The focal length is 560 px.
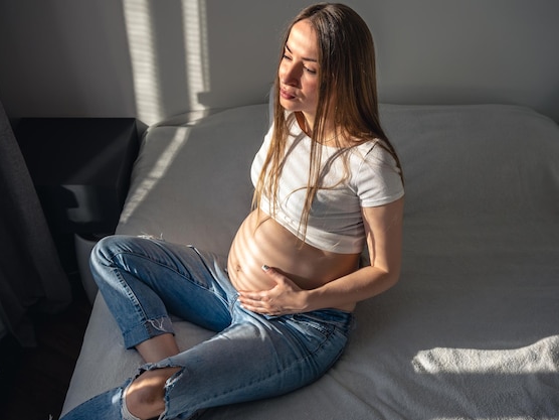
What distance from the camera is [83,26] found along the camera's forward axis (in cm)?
168

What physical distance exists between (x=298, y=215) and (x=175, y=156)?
2.30 ft

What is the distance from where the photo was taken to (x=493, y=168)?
5.46 ft

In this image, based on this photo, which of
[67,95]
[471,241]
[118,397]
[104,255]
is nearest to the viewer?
[118,397]

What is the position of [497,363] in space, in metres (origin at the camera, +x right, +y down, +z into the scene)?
(0.45, 0.31, 1.15)

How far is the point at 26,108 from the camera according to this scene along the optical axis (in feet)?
5.96

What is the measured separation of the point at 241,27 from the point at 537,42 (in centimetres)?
96

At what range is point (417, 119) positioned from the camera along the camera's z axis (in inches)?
69.5

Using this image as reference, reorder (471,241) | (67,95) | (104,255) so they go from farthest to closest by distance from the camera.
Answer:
(67,95) > (471,241) > (104,255)

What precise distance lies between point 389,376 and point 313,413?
179 millimetres

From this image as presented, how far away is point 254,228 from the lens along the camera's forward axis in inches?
46.5

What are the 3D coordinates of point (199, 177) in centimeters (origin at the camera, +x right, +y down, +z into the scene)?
(-23, -9, 161)

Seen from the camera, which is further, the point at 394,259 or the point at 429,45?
the point at 429,45

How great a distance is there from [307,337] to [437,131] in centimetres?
91

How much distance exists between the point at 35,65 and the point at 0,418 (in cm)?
101

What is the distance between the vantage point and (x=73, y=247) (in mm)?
1747

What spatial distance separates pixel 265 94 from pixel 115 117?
1.65ft

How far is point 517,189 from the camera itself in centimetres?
165

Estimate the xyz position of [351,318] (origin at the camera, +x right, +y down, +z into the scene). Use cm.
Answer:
(15, 23, 118)

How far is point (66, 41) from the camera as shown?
1.70 m

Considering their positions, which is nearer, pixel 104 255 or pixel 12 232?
pixel 104 255

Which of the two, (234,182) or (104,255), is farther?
(234,182)

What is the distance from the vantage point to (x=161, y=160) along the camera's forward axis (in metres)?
1.68
